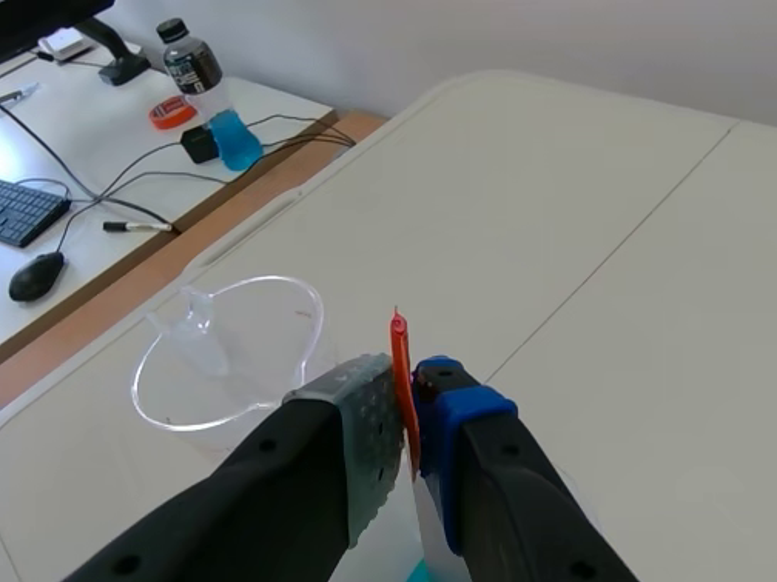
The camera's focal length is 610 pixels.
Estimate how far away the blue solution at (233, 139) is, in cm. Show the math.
Physical span ≈ 6.0 cm
Edges: (219, 152), (247, 128)
Span in the image = √((247 − 219)² + (152 − 128)²) = 37 px
Distance from the camera = focal length × physical span ÷ span in the image = 610 × 6.0 ÷ 37 = 98.9 cm
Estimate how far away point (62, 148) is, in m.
1.20
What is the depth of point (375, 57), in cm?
90.1
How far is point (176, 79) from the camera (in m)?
0.87
